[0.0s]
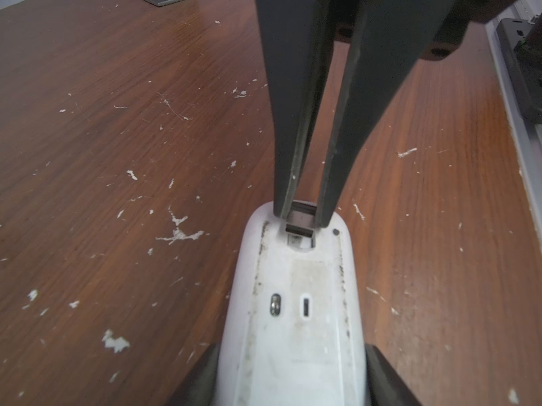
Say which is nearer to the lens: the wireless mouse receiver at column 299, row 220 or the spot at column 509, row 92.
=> The wireless mouse receiver at column 299, row 220
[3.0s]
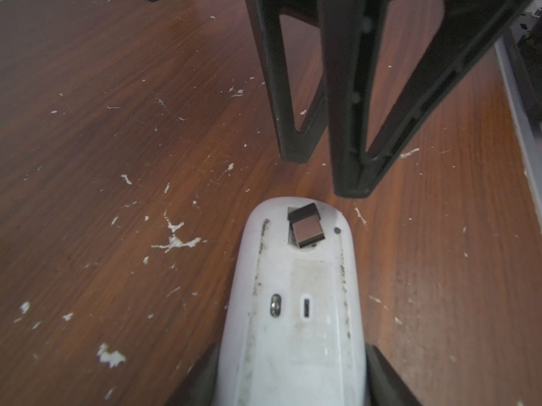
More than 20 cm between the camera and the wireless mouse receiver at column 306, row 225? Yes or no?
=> No
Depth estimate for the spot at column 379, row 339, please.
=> 10.2 cm
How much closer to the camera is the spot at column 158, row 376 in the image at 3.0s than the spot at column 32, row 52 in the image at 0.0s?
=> 20.4 cm
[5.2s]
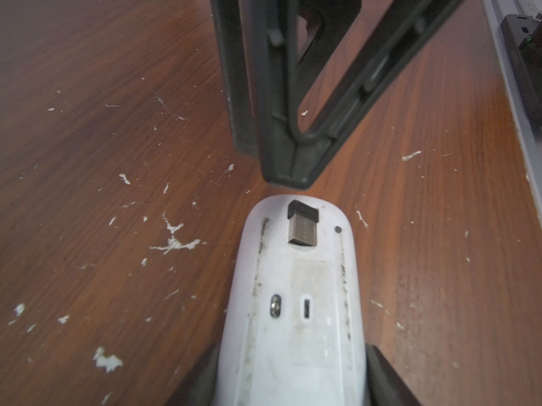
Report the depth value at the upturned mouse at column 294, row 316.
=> 8.6 cm
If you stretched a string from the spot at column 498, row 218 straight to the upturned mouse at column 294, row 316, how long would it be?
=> 14.7 cm
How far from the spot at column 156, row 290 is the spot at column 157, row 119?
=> 13.7 cm
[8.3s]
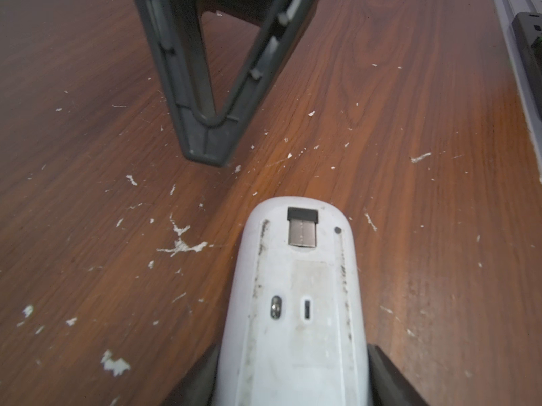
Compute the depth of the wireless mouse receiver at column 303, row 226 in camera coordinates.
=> 11.4 cm
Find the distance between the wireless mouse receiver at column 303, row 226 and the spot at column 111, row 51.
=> 28.2 cm
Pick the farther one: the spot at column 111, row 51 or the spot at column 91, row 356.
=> The spot at column 111, row 51
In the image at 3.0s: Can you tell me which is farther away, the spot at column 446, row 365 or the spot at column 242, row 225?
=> The spot at column 242, row 225
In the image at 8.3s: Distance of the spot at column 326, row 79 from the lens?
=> 21.6 cm
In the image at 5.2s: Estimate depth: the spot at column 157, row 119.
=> 20.1 cm
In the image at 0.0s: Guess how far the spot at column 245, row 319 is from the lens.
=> 8.7 cm
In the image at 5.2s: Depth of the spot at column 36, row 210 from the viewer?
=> 15.8 cm
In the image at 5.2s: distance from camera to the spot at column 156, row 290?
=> 12.2 cm
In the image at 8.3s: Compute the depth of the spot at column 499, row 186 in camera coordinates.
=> 14.3 cm
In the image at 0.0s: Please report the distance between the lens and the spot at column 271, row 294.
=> 9.2 cm
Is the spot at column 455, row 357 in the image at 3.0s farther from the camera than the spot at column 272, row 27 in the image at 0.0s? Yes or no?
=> Yes
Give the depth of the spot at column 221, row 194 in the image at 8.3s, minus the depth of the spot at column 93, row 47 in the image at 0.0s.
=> -15.5 cm
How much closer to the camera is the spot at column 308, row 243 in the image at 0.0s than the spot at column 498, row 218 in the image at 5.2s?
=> 2.5 cm
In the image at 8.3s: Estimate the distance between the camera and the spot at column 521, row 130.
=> 16.8 cm
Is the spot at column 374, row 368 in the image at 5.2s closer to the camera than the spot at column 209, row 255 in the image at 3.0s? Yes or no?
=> Yes
